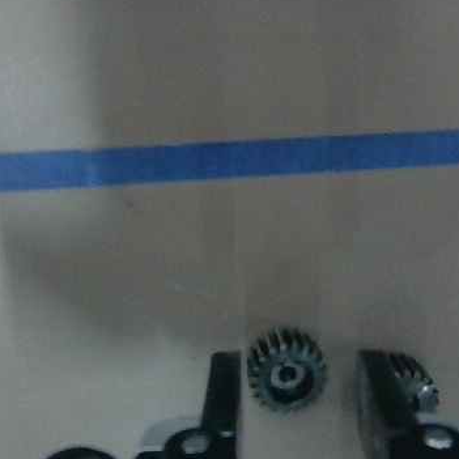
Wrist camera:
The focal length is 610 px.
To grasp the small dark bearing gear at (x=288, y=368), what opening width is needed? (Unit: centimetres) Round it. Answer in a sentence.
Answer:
To grasp the small dark bearing gear at (x=288, y=368), the gripper must open about 2 cm.
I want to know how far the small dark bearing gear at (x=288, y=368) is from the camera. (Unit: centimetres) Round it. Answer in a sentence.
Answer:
The small dark bearing gear at (x=288, y=368) has a depth from the camera of 17 cm.
